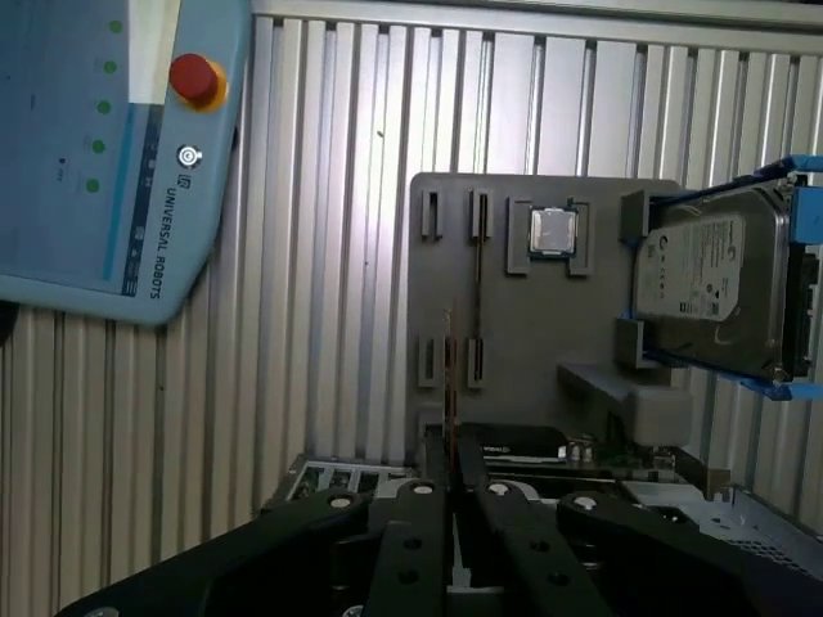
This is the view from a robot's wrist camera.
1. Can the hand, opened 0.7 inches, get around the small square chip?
no
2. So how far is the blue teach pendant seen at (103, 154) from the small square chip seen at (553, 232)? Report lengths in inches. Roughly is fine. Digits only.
13
